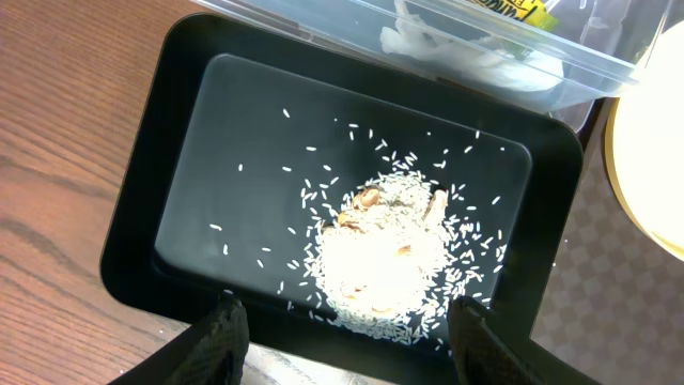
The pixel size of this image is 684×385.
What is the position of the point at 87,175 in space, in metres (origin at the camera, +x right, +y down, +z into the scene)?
(-0.188, -0.013, 0.251)

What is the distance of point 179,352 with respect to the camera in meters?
0.064

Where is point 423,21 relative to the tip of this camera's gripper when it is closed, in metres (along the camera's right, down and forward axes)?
(0.041, -0.121, 0.081)

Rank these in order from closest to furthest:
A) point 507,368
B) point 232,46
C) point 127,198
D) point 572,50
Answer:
1. point 507,368
2. point 572,50
3. point 127,198
4. point 232,46

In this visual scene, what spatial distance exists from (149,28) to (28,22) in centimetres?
8.6

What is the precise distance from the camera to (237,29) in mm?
216

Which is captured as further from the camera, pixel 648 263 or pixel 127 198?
pixel 648 263

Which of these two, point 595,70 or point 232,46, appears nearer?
point 595,70

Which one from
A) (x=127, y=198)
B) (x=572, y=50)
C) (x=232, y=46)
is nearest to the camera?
(x=572, y=50)

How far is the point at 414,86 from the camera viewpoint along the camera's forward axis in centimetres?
22.3

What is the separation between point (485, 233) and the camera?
0.254 metres

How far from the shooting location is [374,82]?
23.2 centimetres

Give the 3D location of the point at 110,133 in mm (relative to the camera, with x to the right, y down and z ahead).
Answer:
(-170, -44, 251)

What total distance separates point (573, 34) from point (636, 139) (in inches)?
3.50

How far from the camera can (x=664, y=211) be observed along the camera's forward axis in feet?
0.829

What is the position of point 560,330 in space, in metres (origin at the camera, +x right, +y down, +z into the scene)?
(0.160, 0.102, 0.255)

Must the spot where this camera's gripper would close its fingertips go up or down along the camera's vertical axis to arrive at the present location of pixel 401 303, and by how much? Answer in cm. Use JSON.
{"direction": "down", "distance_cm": 4.6}

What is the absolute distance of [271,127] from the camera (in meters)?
0.249

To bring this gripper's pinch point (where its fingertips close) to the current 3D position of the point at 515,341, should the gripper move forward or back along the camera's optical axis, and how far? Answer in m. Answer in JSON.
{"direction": "back", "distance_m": 0.028}

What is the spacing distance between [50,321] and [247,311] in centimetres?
14.8

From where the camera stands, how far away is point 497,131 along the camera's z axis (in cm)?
24.8

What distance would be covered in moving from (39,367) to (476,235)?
1.101 feet

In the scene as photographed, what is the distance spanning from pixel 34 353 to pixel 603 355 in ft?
1.380

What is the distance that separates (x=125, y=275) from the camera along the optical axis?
22.5 cm

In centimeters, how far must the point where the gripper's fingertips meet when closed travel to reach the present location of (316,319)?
16.8

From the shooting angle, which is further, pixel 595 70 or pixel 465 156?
pixel 465 156

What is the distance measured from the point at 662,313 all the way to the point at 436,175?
0.198m
